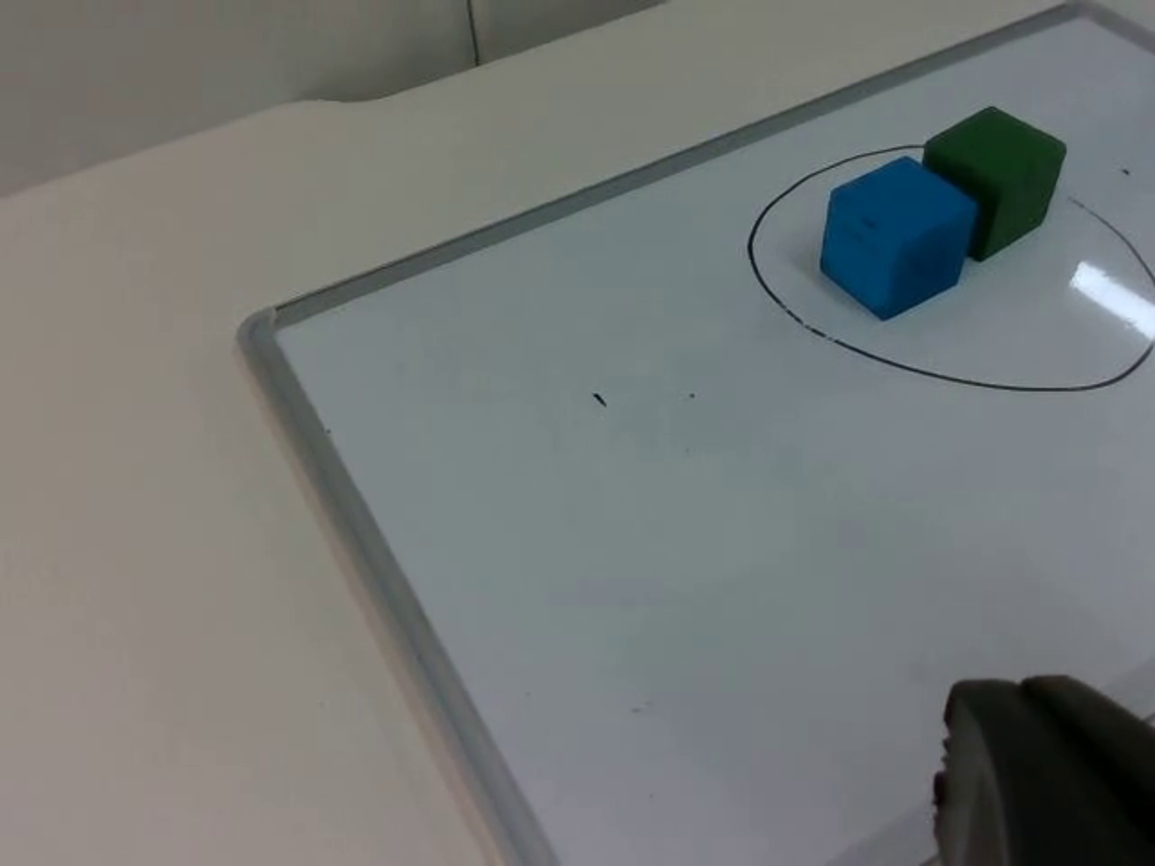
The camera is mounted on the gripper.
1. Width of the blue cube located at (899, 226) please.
3.1 in
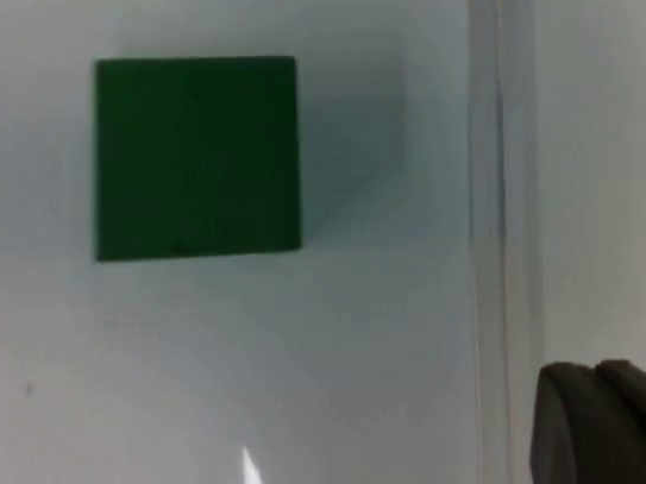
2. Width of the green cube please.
2.0 in
